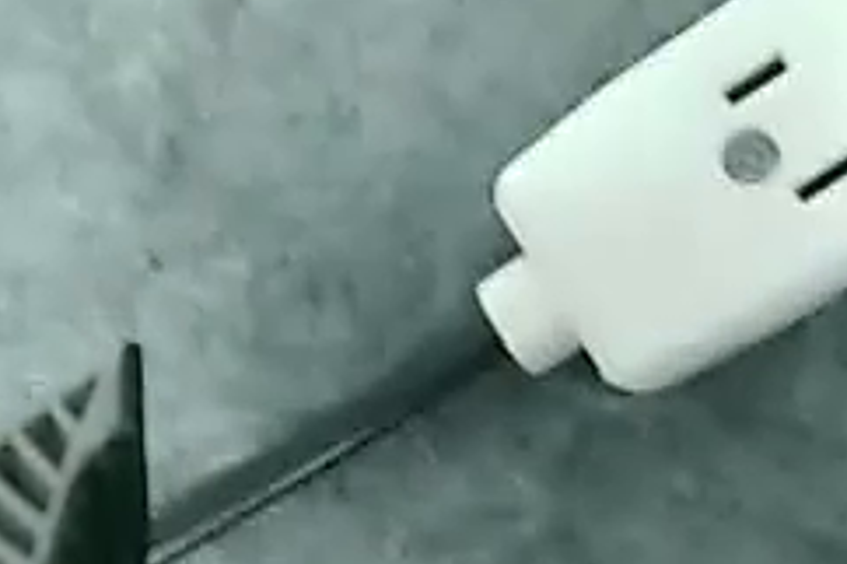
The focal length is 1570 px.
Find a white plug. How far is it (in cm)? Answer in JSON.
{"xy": [838, 117], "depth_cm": 15.9}
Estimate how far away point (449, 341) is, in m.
0.184
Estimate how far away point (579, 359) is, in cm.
18.1
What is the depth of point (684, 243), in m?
0.161
